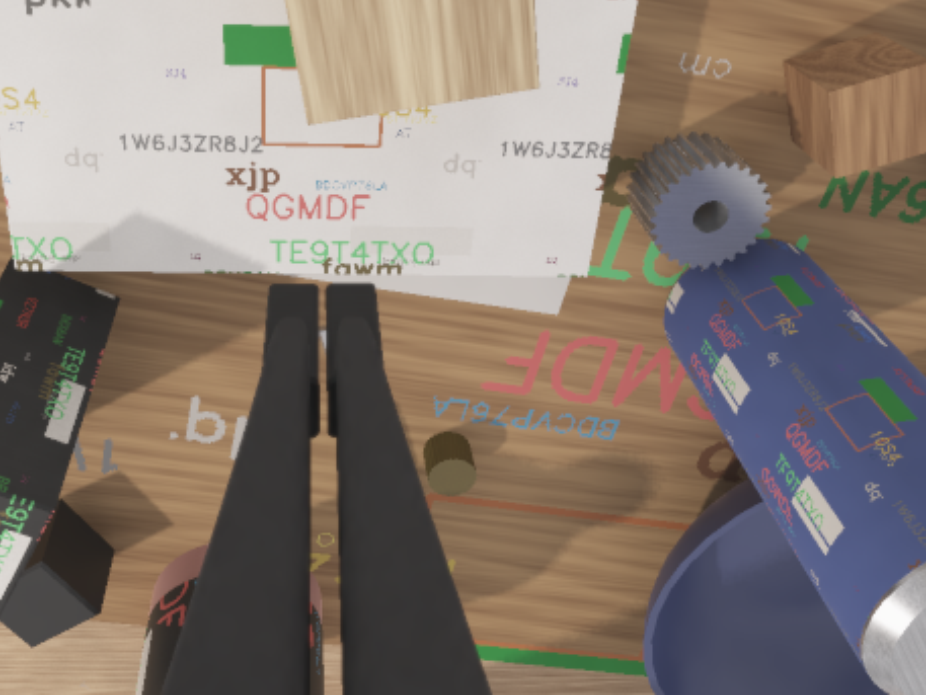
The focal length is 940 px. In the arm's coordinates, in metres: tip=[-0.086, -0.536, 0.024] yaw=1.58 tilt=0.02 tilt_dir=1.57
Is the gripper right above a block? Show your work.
Block: at (860, 104)
Spot straight below the gripper: (314, 121)
Offset right in the image ≈ 0.150 m
Offset up in the image ≈ -0.020 m
Image right, in the arm's axes = (cos(yaw), sin(yaw)) = (cos(1.58), sin(1.58)) = (-0.009, 1.000)
Image up, in the arm's axes = (-sin(yaw), cos(yaw)) = (-1.000, -0.009)
Move = offset right × image right + offset up × image up = 0.150 × (-0.009, 1.000) + (-0.020) × (-1.000, -0.009) = (0.019, 0.150) m
Goal = tip + move = (-0.086, -0.536) + (0.019, 0.150) = (-0.067, -0.386) m
Distance to move = √(0.019² + 0.150²) = 0.151 m
Lined up (within 0.02 m)? 0.151 ≥ 0.02, so no
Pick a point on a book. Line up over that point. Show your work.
Book: at (191, 5)
Spot straight below the gripper: (314, 121)
Offset right in the image ≈ -0.030 m
Offset up in the image ≈ 0.011 m
Image right, in the arm's axes = (cos(yaw), sin(yaw)) = (cos(1.58), sin(1.58)) = (-0.009, 1.000)
Image up, in the arm's axes = (-sin(yaw), cos(yaw)) = (-1.000, -0.009)
Move = offset right × image right + offset up × image up = -0.030 × (-0.009, 1.000) + 0.011 × (-1.000, -0.009) = (-0.011, -0.030) m
Goal = tip + move = (-0.086, -0.536) + (-0.011, -0.030) = (-0.097, -0.566) m
Distance to move = √((-0.011)² + (-0.030)²) = 0.032 m
Lined up before the move (within 0.02 m)? 0.032 ≥ 0.02, so no
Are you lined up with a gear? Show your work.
Gear: at (685, 187)
Spot straight below the gripper: (314, 121)
Offset right in the image ≈ 0.108 m
Offset up in the image ≈ -0.047 m
Image right, in the arm's axes = (cos(yaw), sin(yaw)) = (cos(1.58), sin(1.58)) = (-0.009, 1.000)
Image up, in the arm's axes = (-sin(yaw), cos(yaw)) = (-1.000, -0.009)
Move = offset right × image right + offset up × image up = 0.108 × (-0.009, 1.000) + (-0.047) × (-1.000, -0.009) = (0.046, 0.108) m
Goal = tip + move = (-0.086, -0.536) + (0.046, 0.108) = (-0.040, -0.428) m
Distance to move = √(0.046² + 0.108²) = 0.117 m
Lined up (within 0.02 m)? 0.117 ≥ 0.02, so no
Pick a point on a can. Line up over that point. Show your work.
Can: at (884, 487)
Spot straight below the gripper: (314, 121)
Offset right in the image ≈ 0.126 m
Offset up in the image ≈ -0.080 m
Image right, in the arm's axes = (cos(yaw), sin(yaw)) = (cos(1.58), sin(1.58)) = (-0.009, 1.000)
Image up, in the arm's axes = (-sin(yaw), cos(yaw)) = (-1.000, -0.009)
Move = offset right × image right + offset up × image up = 0.126 × (-0.009, 1.000) + (-0.080) × (-1.000, -0.009) = (0.079, 0.127) m
Goal = tip + move = (-0.086, -0.536) + (0.079, 0.127) = (-0.007, -0.409) m
Distance to move = √(0.079² + 0.127²) = 0.150 m
Lined up before the move (within 0.02 m)? 0.150 ≥ 0.02, so no
